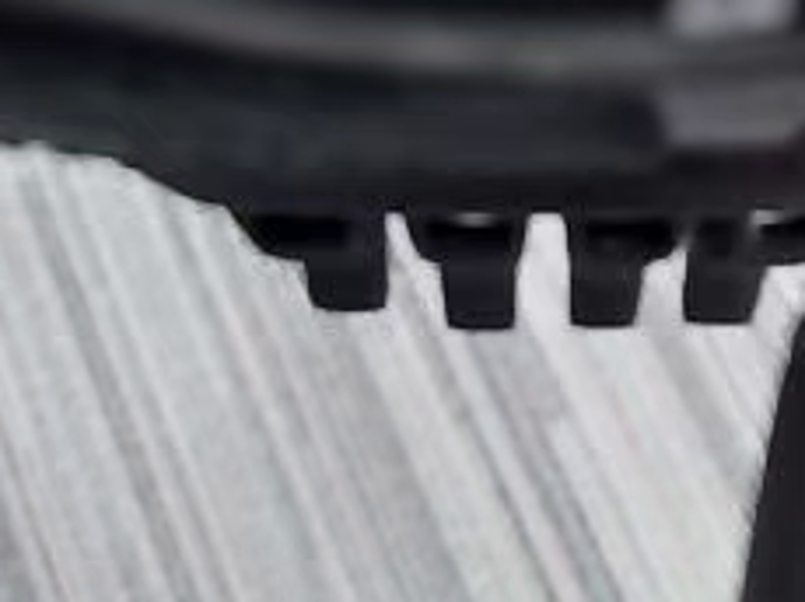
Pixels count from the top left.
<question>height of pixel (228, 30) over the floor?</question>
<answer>roughly 0.541 m</answer>
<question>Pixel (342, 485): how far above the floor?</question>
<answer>roughly 0.000 m</answer>
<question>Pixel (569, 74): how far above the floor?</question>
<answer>roughly 0.543 m</answer>
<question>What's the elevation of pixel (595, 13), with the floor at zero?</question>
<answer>roughly 0.547 m</answer>
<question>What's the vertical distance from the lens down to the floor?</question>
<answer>roughly 0.586 m</answer>
